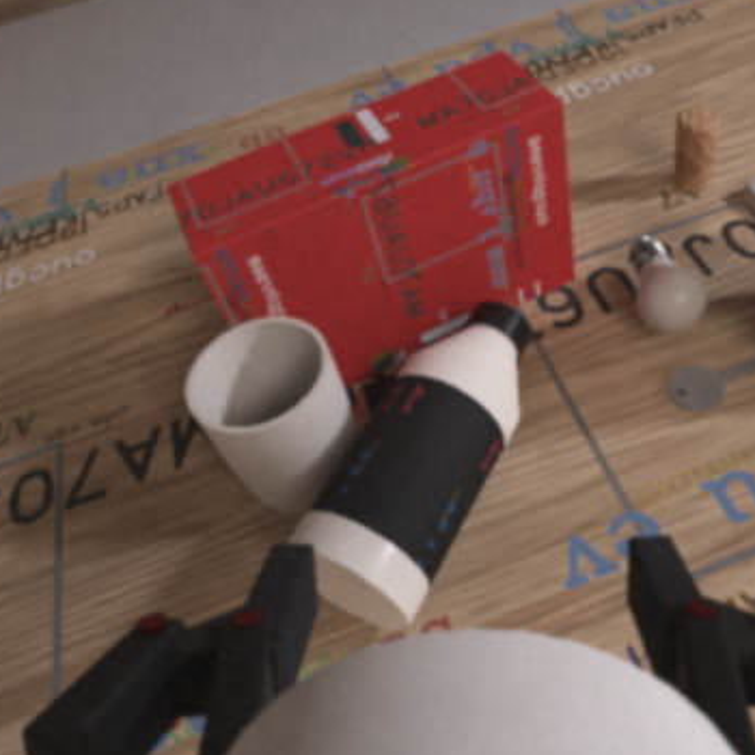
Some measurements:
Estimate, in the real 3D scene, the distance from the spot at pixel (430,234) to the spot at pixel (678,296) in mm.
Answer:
114 mm
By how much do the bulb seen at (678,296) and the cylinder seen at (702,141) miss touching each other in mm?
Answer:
59 mm
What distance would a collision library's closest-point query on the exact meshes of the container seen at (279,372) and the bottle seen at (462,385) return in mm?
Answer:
8 mm
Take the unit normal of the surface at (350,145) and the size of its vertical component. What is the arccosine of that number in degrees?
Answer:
0°
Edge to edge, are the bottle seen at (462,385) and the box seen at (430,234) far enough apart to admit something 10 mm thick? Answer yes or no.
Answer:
yes
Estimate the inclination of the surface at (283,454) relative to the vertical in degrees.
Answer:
1°
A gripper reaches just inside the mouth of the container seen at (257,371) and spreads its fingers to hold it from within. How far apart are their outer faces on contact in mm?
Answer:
54 mm
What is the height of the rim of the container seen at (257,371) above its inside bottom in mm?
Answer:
60 mm
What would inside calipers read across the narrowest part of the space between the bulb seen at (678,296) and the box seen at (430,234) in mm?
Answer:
27 mm
